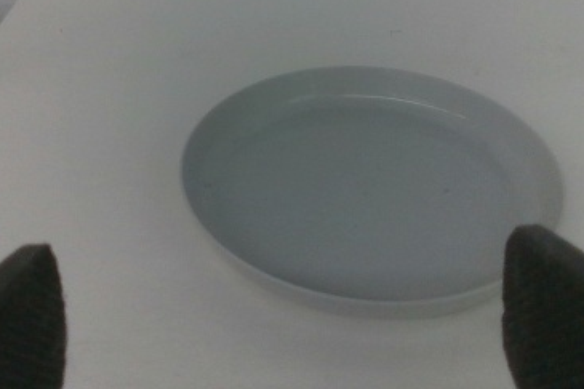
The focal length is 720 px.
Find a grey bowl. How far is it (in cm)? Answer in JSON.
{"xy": [368, 175], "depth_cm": 38.5}
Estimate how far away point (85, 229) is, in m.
0.353
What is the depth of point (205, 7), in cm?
57.6
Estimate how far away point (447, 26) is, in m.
0.539
